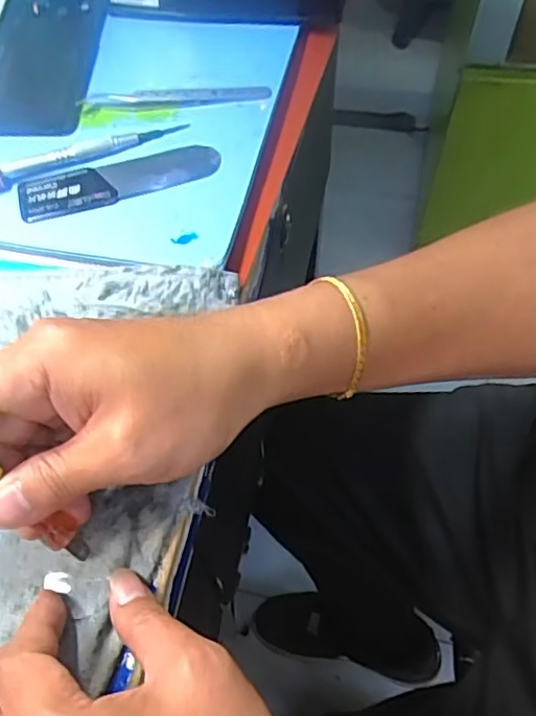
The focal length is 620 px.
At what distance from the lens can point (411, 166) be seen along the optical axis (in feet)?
5.213

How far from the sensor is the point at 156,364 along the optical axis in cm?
22.9

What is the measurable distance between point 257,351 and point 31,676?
148 millimetres

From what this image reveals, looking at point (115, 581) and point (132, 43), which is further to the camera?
point (132, 43)

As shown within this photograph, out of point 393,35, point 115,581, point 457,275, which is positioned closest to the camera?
point 115,581

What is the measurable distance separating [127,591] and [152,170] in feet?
0.805

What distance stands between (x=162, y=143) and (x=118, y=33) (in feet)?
0.372

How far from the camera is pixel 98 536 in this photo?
26.3 cm

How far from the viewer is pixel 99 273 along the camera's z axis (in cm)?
33.3

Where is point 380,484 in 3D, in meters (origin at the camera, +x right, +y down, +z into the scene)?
(0.096, 0.113, 0.535)

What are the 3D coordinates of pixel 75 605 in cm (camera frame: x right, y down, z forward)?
(-8.3, 10.7, 24.7)

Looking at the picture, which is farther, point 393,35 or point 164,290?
point 393,35

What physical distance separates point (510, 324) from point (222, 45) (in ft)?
0.915

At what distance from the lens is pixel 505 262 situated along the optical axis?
30.7 cm

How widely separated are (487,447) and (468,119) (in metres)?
0.740

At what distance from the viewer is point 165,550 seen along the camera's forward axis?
0.270 metres

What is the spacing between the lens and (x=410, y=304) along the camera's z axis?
0.290 meters

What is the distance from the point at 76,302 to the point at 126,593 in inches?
6.20

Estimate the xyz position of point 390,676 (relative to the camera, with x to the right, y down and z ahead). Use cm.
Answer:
(18.4, 48.7, 89.9)

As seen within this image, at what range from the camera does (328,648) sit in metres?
0.899

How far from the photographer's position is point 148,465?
0.742 ft

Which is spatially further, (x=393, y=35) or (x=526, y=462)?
(x=393, y=35)

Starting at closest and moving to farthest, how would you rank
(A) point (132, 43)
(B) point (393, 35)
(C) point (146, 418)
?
(C) point (146, 418)
(A) point (132, 43)
(B) point (393, 35)
